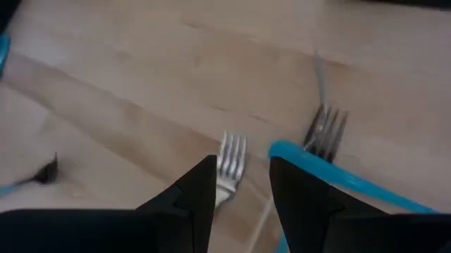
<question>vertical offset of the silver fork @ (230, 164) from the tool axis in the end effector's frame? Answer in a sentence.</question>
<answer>It's 32 mm down.</answer>
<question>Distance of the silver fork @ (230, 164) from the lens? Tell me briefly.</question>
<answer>178 mm, roughly.</answer>
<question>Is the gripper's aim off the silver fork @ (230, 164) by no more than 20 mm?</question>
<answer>No</answer>
